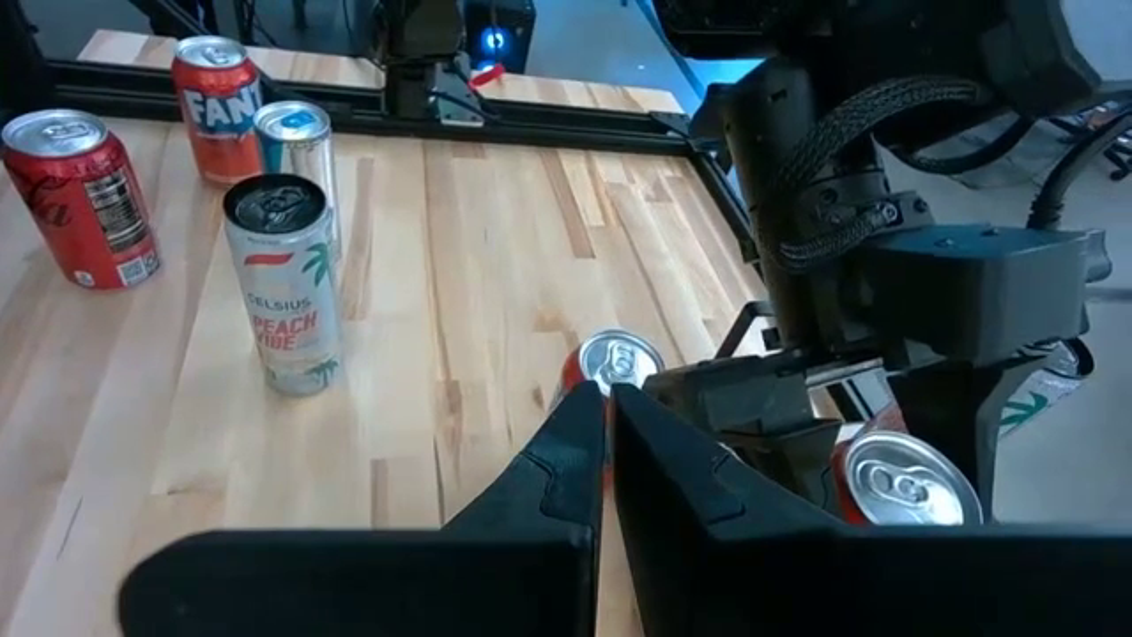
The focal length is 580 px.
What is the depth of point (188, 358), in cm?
42.0
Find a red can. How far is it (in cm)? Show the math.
Position in the image: (214, 69)
Edge pixels: (183, 117), (260, 98)
Apparent size = √((260 − 183)² + (117 − 98)²) = 79 px
Real size ≈ 6.7 cm
Distance from the camera = focal length × real size ÷ apparent size = 580 × 6.7 ÷ 79 = 49.2 cm
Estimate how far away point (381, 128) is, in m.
0.659
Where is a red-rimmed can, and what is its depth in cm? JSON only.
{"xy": [902, 485], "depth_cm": 23.1}
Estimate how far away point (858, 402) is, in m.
0.509
